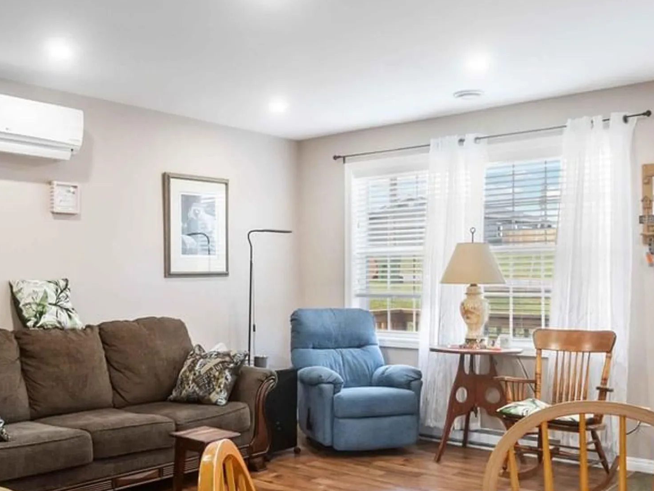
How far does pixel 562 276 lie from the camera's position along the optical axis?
16.5 ft

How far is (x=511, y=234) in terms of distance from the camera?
5.42m

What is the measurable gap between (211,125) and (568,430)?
3340mm

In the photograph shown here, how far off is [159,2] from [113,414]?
7.38 feet

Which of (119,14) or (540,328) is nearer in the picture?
(119,14)

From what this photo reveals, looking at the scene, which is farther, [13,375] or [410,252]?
[410,252]

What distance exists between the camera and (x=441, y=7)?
138 inches

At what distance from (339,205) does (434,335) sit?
4.60 feet

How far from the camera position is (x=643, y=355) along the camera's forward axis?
4820 millimetres

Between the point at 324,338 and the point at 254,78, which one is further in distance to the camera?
the point at 324,338

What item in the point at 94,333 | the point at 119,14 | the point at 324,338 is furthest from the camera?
the point at 324,338

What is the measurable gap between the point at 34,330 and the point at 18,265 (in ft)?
1.40

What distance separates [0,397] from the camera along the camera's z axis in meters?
3.78

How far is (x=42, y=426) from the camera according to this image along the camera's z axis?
362cm

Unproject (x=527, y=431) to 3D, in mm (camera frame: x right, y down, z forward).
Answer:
(486, 466, 1851)

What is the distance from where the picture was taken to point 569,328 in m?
4.96

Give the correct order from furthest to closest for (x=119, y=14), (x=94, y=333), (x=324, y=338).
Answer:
(x=324, y=338) → (x=94, y=333) → (x=119, y=14)

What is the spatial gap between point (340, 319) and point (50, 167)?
2.38m

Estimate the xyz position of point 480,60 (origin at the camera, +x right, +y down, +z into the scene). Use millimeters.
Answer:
(835, -1019, 4343)

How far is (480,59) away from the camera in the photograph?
170 inches

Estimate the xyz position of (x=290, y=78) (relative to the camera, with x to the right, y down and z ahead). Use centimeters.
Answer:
(-25, -100, 456)

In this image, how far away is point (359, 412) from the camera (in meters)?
4.98

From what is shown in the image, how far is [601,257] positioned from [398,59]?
1.88m
